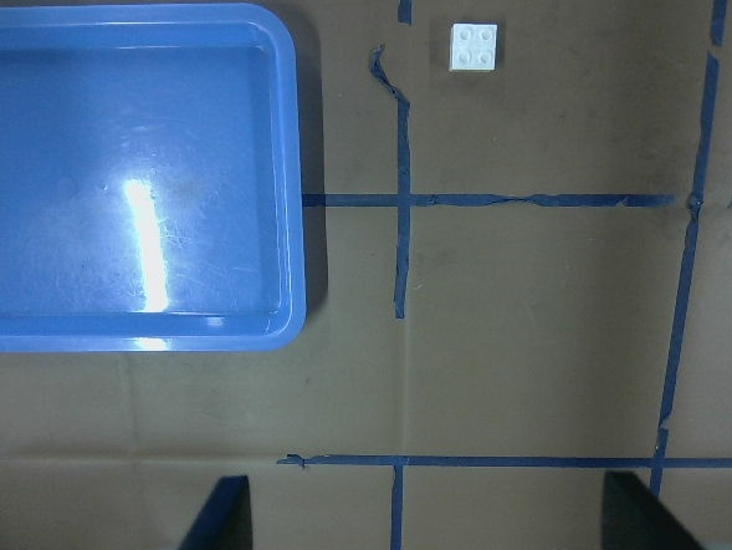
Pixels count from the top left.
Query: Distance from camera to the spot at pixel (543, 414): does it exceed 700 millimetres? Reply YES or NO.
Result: NO
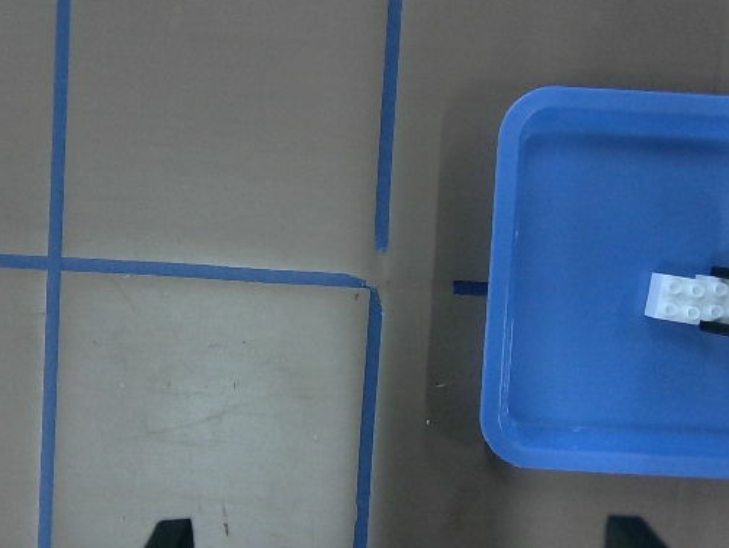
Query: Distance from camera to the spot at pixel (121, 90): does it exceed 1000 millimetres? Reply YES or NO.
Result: NO
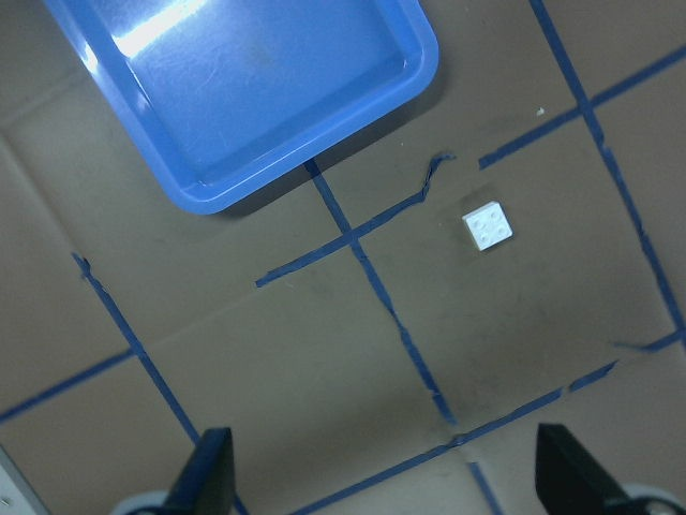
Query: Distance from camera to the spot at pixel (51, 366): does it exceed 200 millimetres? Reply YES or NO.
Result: YES
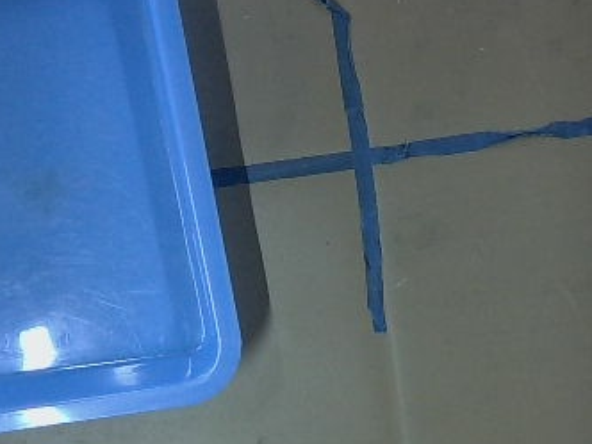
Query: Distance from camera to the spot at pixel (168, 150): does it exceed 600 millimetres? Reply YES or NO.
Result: NO
